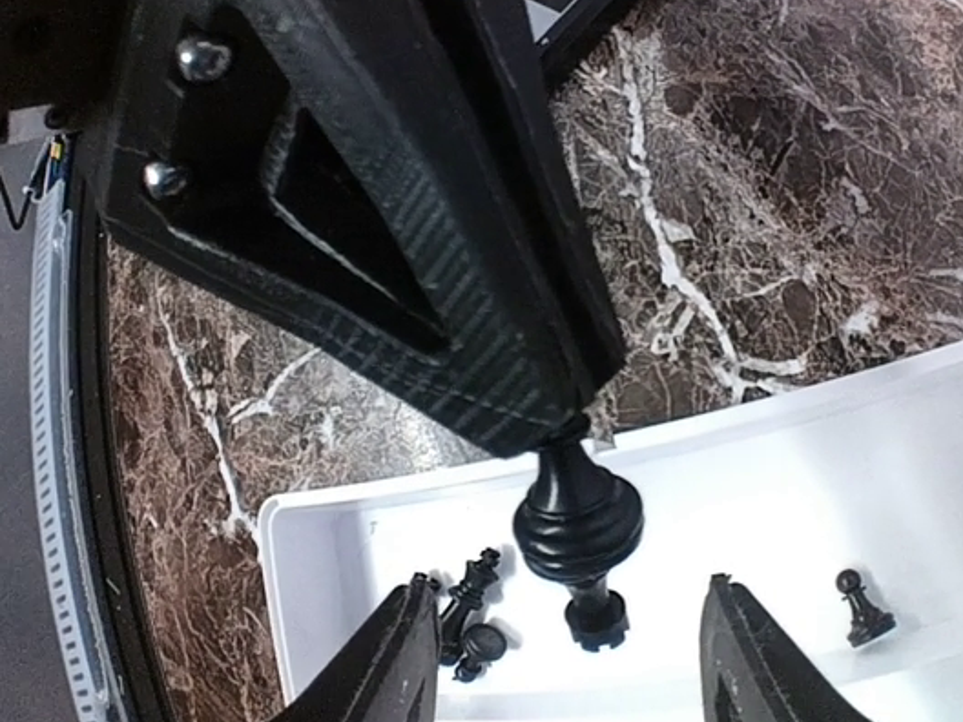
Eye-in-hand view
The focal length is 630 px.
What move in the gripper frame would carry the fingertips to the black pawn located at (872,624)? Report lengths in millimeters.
Right 91 millimeters, down 68 millimeters, forward 36 millimeters.
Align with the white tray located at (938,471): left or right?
Right.
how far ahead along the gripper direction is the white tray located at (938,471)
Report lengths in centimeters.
6.8 centimeters.
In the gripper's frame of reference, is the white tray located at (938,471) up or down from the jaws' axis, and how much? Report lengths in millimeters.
Down 35 millimeters.
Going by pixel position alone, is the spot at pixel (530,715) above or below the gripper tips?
Below.
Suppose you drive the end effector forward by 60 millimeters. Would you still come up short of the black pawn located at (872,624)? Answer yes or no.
No.
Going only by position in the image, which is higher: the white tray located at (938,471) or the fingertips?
The white tray located at (938,471).
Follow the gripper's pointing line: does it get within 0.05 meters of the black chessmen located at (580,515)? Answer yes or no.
Yes.
